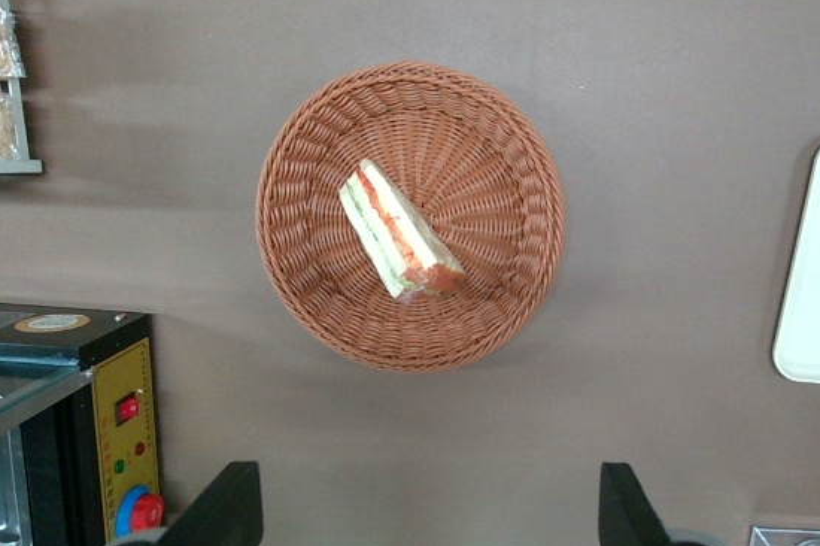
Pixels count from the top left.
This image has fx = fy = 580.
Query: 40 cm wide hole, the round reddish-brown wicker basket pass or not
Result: Yep.
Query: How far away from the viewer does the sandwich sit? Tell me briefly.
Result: 50.3 cm from the camera.
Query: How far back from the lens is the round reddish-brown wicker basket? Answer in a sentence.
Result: The camera is 57.7 cm from the round reddish-brown wicker basket.
